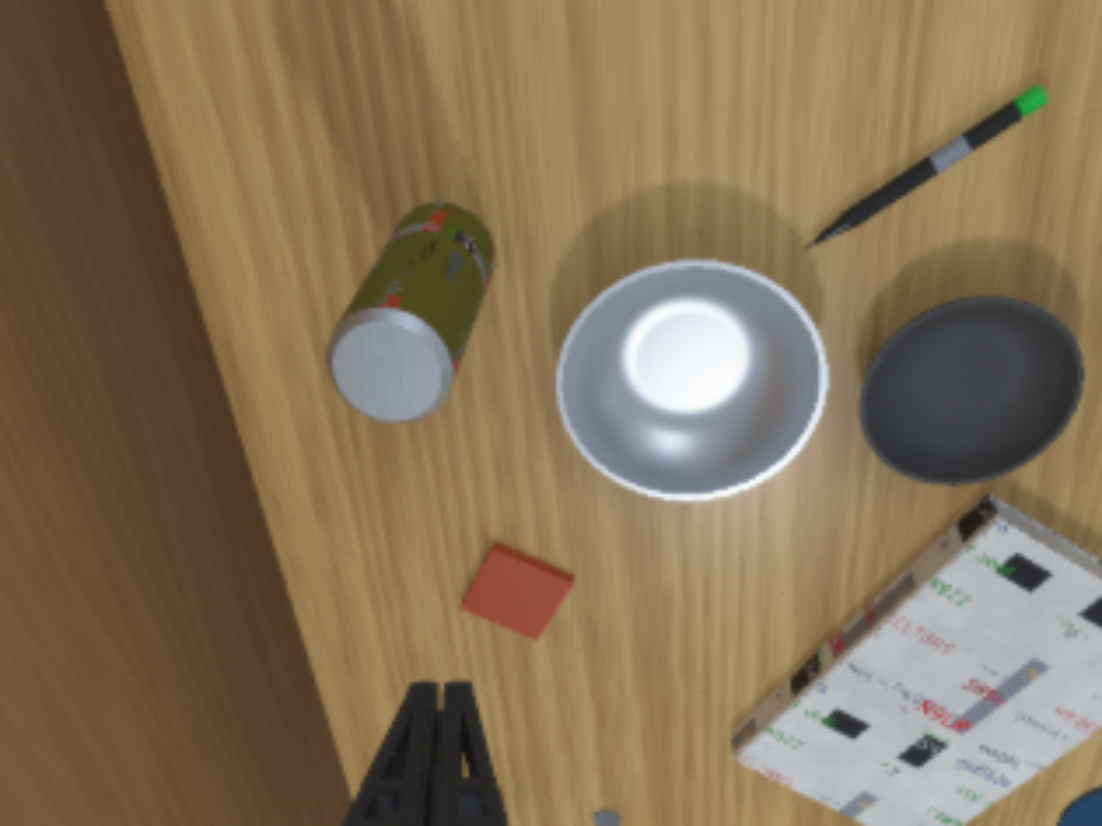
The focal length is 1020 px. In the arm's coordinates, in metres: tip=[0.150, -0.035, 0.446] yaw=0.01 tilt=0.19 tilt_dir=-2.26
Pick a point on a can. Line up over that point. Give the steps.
Can: pixel (414, 316)
Going straight down, the gripper lands at: (585, 132)
Gap right in the image ≈ -0.056 m
Gap up in the image ≈ -0.038 m
Image right, in the arm's axes = (cos(yaw), sin(yaw)) = (cos(0.01), sin(0.01)) = (1.000, 0.010)
Image up, in the arm's axes = (-sin(yaw), cos(yaw)) = (-0.010, 1.000)
Move = gap right × image right + gap up × image up = -0.056 × (1.000, 0.010) + (-0.038) × (-0.010, 1.000) = (-0.056, -0.039) m
New position = tip + move = (0.150, -0.035) + (-0.056, -0.039) = (0.094, -0.074) m
Distance to move = √((-0.056)² + (-0.039)²) = 0.068 m
Already lined up (within 0.02 m)? 0.068 ≥ 0.02, so no
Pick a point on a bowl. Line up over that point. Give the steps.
Bowl: pixel (690, 379)
Going straight down, the gripper lands at: (585, 132)
Gap right in the image ≈ 0.063 m
Gap up in the image ≈ -0.124 m
Image right, in the arm's axes = (cos(yaw), sin(yaw)) = (cos(0.01), sin(0.01)) = (1.000, 0.010)
Image up, in the arm's axes = (-sin(yaw), cos(yaw)) = (-0.010, 1.000)
Move = gap right × image right + gap up × image up = 0.063 × (1.000, 0.010) + (-0.124) × (-0.010, 1.000) = (0.064, -0.123) m
New position = tip + move = (0.150, -0.035) + (0.064, -0.123) = (0.214, -0.158) m
Distance to move = √(0.064² + (-0.123)²) = 0.139 m
Already lined up (within 0.02 m)? 0.139 ≥ 0.02, so no
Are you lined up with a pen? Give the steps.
Pen: pixel (935, 162)
Going straight down, the gripper lands at: (585, 132)
Gap right in the image ≈ 0.161 m
Gap up in the image ≈ -0.004 m
Image right, in the arm's axes = (cos(yaw), sin(yaw)) = (cos(0.01), sin(0.01)) = (1.000, 0.010)
Image up, in the arm's axes = (-sin(yaw), cos(yaw)) = (-0.010, 1.000)
Move = gap right × image right + gap up × image up = 0.161 × (1.000, 0.010) + (-0.004) × (-0.010, 1.000) = (0.161, -0.002) m
New position = tip + move = (0.150, -0.035) + (0.161, -0.002) = (0.311, -0.037) m
Distance to move = √(0.161² + (-0.002)²) = 0.161 m
Lined up (within 0.02 m)? 0.161 ≥ 0.02, so no
